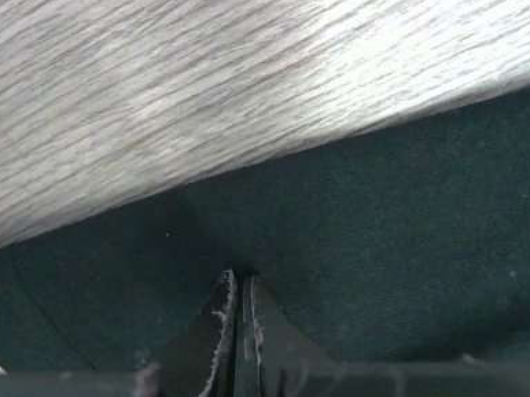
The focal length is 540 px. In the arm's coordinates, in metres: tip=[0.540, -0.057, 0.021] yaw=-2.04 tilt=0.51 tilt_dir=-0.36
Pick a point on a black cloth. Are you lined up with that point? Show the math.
Black cloth: pixel (515, 225)
Where the gripper would land: (243, 284)
Gap right in the image ~ 0.070 m
Gap up in the image ~ 0.020 m
Image right, in the arm's axes = (cos(yaw), sin(yaw)) = (cos(-2.04), sin(-2.04)) = (-0.452, -0.892)
Image up, in the arm's axes = (-sin(yaw), cos(yaw)) = (0.892, -0.452)
Move = gap right * image right + gap up * image up = 0.070 * (-0.452, -0.892) + 0.020 * (0.892, -0.452) = (-0.014, -0.071) m
Target = tip + move = (0.540, -0.057) + (-0.014, -0.071) = (0.526, -0.128) m
Distance to move = sqrt((-0.014)**2 + (-0.071)**2) = 0.072 m
Lined up (within 0.02 m)? 0.072 >= 0.02, so no
